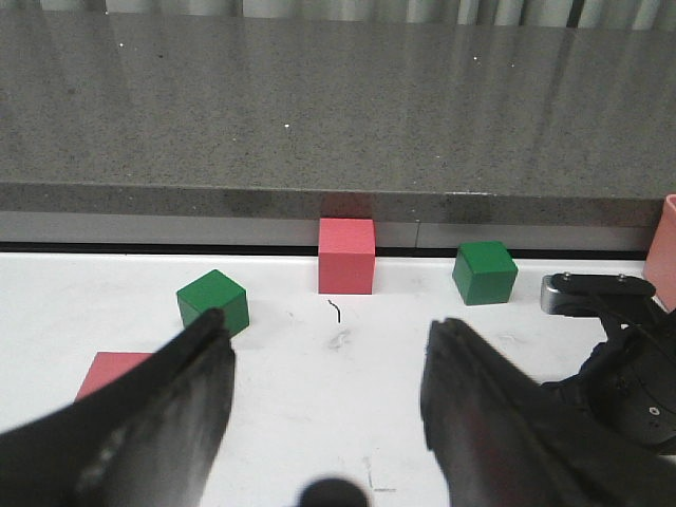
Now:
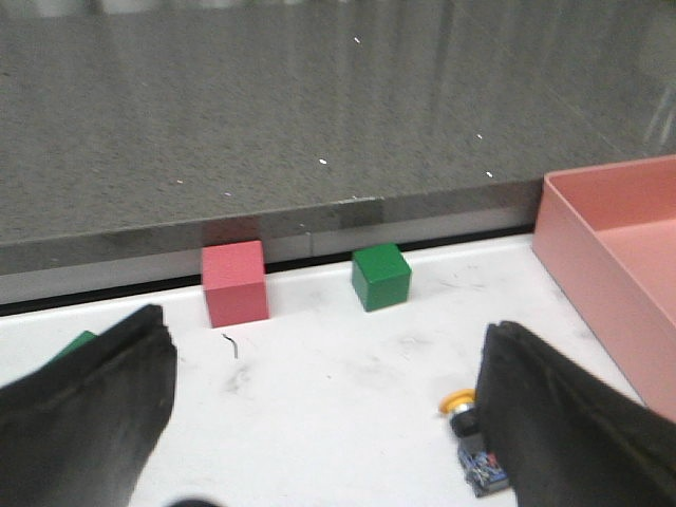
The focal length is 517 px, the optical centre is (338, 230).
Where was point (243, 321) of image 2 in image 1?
[347, 292]
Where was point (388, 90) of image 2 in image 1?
[504, 103]
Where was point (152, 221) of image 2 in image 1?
[281, 186]
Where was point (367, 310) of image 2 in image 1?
[466, 303]
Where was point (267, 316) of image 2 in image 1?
[370, 292]
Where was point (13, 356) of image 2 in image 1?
[144, 288]
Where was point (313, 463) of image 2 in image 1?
[406, 425]
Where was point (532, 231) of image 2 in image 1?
[644, 258]
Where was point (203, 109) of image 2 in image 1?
[329, 101]
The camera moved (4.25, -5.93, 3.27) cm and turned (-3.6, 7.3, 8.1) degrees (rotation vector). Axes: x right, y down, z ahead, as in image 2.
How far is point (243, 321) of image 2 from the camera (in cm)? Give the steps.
In image 1: (347, 292)
Lens distortion: small
Corrected for the turn = (347, 292) rotated by (3.6, -7.3, -8.1) degrees = (288, 262)
Shift in y = 262 - 321 = -59 px
Pixels from centre = 262 - 230 = 32 px
Depth = (focal length * move down - pixels from centre * move ahead) / shift = (517 * (-5.93) - 32 * 3.27) / (-59) = (-3065.81 - 104.64) / (-59) = -3170.45 / (-59) = 53.7 cm
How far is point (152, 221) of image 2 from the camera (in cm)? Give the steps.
In image 1: (281, 186)
Lens distortion: small
Corrected for the turn = (281, 186) rotated by (3.6, -7.3, -8.1) degrees = (204, 165)
Shift in y = 165 - 221 = -56 px
Pixels from centre = 165 - 230 = -65 px
Depth = (focal length * move down - pixels from centre * move ahead) / shift = (517 * (-5.93) - (-65) * 3.27) / (-56) = (-3065.81 - (-212.55)) / (-56) = -2853.26 / (-56) = 51.0 cm
